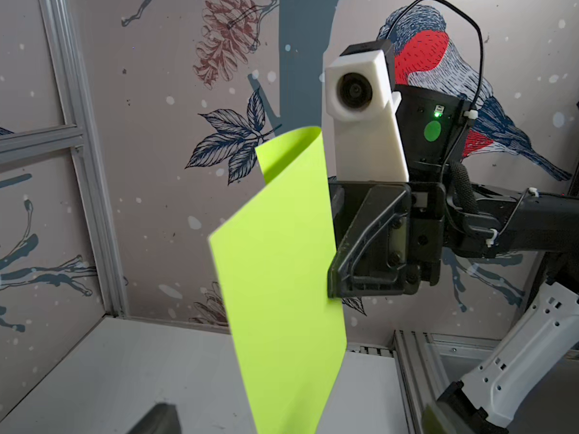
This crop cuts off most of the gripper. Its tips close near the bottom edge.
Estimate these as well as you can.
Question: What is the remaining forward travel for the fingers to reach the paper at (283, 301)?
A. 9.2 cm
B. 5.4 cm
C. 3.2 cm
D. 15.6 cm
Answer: C

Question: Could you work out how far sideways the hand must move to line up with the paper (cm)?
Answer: 0.8 cm to the left

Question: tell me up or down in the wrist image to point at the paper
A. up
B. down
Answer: A

